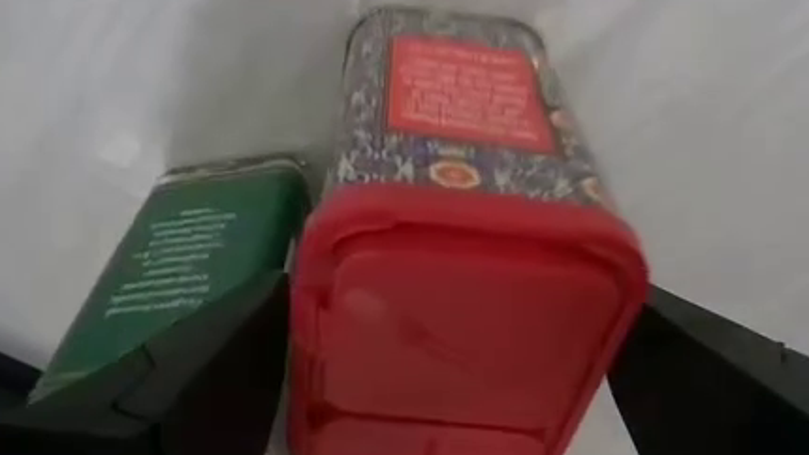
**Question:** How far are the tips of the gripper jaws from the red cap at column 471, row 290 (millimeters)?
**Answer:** 30

